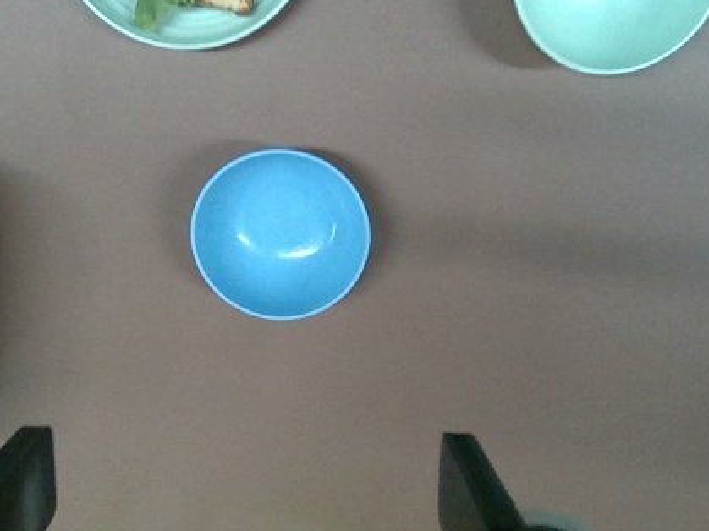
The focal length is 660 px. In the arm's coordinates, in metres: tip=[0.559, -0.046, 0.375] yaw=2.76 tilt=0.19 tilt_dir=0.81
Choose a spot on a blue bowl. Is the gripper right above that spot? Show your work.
Blue bowl: at (278, 222)
Going straight down, the gripper lands at: (307, 179)
Offset right in the image: about -0.025 m
Offset up in the image: about -0.038 m
Image right, in the arm's axes = (cos(yaw), sin(yaw)) = (cos(2.76), sin(2.76)) = (-0.928, 0.372)
Image up, in the arm's axes = (-sin(yaw), cos(yaw)) = (-0.372, -0.928)
Move = offset right * image right + offset up * image up = -0.025 * (-0.928, 0.372) + (-0.038) * (-0.372, -0.928) = (0.037, 0.026) m
Target = tip + move = (0.559, -0.046) + (0.037, 0.026) = (0.596, -0.020) m
Length of the move = sqrt(0.037^2 + 0.026^2) = 0.045 m
Lined up (within 0.02 m)? 0.045 >= 0.02, so no
